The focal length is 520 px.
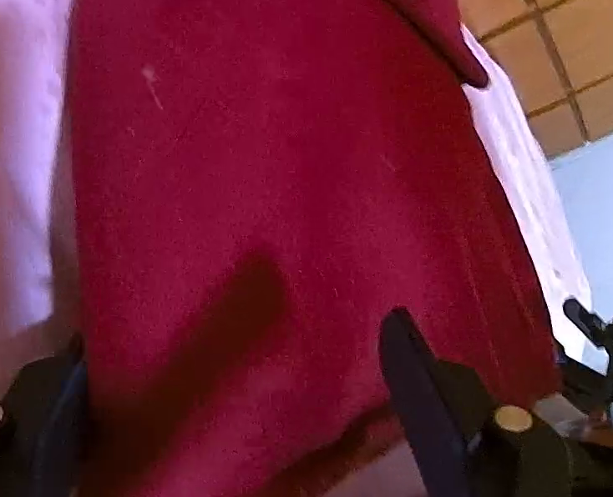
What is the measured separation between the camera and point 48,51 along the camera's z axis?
0.121 meters

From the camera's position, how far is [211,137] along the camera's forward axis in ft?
0.519

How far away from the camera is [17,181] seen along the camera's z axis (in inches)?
4.20

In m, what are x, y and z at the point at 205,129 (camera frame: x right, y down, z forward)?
(-0.032, -0.037, 0.157)

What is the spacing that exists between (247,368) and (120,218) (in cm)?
5.3

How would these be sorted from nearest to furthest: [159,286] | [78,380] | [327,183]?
[78,380], [159,286], [327,183]

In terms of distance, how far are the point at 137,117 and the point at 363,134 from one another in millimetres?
139

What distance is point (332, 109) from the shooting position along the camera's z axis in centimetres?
23.2

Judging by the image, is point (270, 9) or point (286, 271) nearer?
point (286, 271)

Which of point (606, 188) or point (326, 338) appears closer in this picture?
point (326, 338)

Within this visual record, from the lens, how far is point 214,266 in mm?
142

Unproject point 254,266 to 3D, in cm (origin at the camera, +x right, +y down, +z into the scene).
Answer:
(-1.6, 0.5, 15.4)

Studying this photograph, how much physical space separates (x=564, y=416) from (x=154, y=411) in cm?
42.5

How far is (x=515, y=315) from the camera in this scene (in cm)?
36.2

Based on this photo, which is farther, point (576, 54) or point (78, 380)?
point (576, 54)

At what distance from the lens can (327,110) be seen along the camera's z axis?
22.9 centimetres

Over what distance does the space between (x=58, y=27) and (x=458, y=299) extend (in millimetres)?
241

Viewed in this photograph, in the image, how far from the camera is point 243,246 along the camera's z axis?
0.503ft

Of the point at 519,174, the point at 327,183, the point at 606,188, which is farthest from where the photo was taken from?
the point at 606,188

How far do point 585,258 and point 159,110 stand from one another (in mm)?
1589

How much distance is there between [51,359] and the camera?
9.5 cm

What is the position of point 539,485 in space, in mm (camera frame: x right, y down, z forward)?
(38, 38, 70)

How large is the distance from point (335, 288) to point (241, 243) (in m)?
0.045
